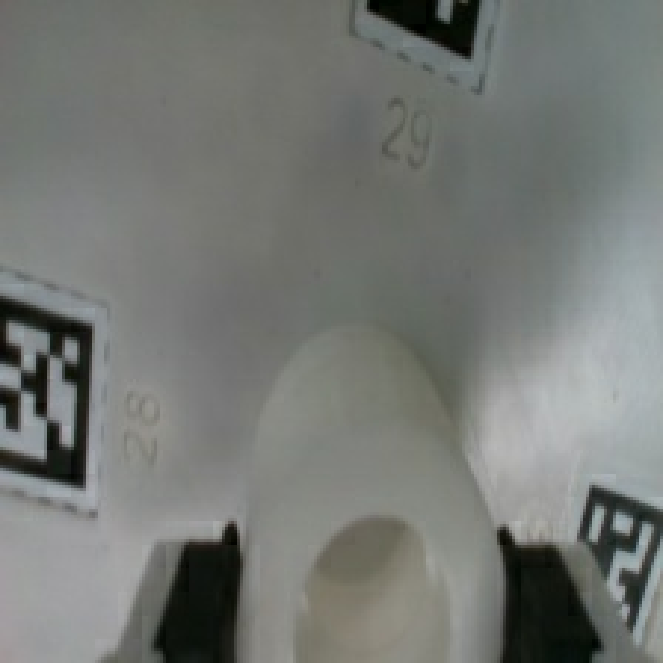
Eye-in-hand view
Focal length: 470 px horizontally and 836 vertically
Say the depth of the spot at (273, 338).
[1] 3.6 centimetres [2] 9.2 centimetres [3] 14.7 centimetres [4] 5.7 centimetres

2

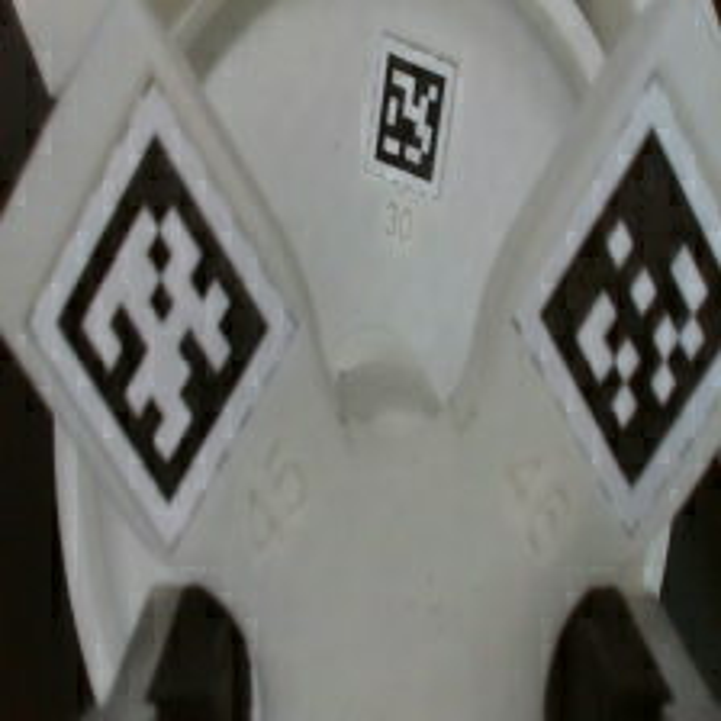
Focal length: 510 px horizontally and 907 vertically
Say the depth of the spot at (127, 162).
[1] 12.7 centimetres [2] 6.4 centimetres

2

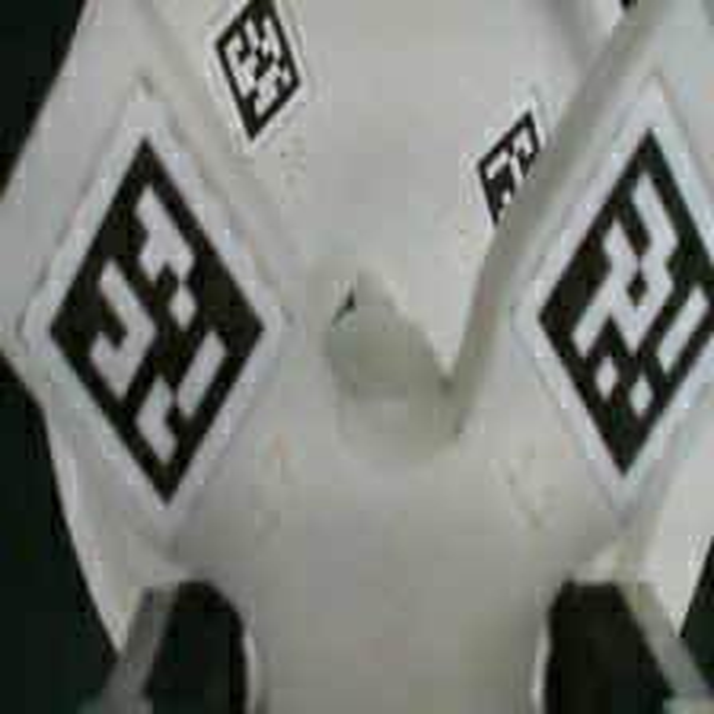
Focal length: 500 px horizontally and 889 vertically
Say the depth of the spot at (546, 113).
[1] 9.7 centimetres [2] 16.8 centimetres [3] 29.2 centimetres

2

